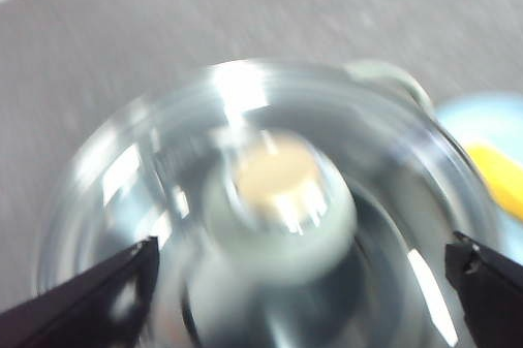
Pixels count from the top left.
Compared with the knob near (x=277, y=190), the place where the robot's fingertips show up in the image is lower.
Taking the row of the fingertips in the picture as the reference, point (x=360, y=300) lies below it.
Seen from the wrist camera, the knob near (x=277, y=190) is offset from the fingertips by 1.2cm left.
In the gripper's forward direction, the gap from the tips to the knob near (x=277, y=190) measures 7.4cm.
